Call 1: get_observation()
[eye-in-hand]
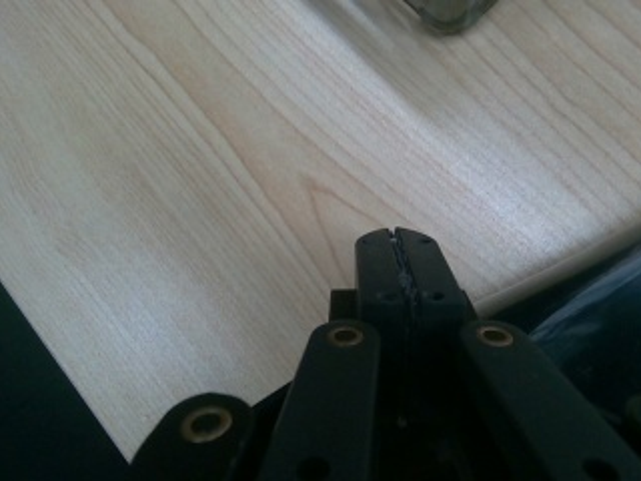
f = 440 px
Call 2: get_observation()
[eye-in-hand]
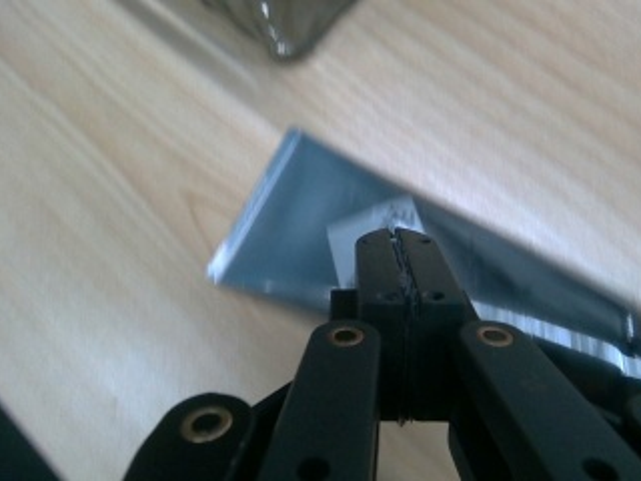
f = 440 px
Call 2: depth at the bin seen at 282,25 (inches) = 5.9
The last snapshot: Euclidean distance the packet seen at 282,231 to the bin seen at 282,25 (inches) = 2.8
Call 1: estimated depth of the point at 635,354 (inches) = 3.2
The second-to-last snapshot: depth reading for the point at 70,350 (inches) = 5.8
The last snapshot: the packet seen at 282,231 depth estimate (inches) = 6.0
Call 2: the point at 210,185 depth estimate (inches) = 6.5
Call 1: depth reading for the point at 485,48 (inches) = 5.2
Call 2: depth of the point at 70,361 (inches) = 6.5
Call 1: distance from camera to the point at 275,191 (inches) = 5.5
